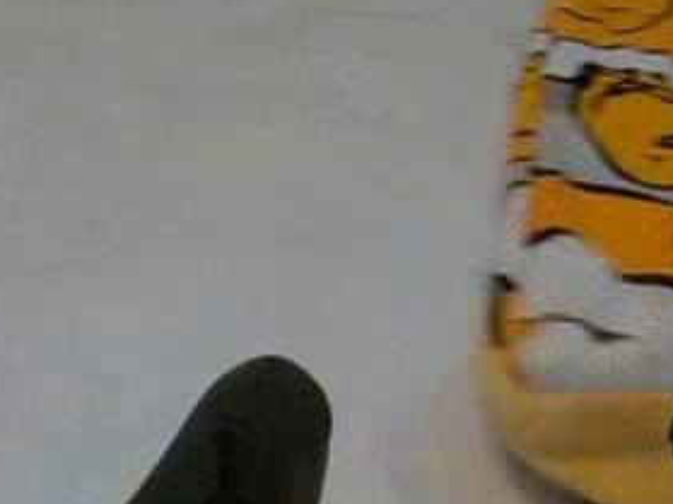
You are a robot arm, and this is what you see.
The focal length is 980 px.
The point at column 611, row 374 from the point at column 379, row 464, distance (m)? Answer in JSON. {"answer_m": 0.099}
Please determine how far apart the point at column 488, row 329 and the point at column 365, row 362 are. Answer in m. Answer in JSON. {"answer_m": 0.054}
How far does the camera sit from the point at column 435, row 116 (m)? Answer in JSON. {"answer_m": 0.567}
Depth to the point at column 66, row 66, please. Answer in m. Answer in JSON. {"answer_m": 0.614}
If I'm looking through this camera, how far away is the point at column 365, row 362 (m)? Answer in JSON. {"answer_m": 0.390}
